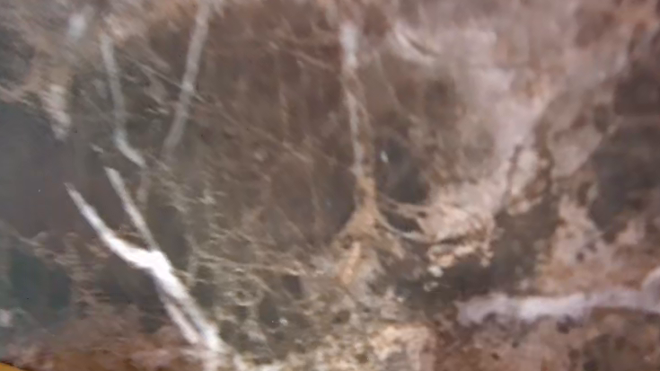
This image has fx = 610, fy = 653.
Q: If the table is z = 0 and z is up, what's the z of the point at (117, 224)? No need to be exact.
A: approximately 0 centimeters
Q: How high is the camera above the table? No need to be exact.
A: approximately 10 centimeters
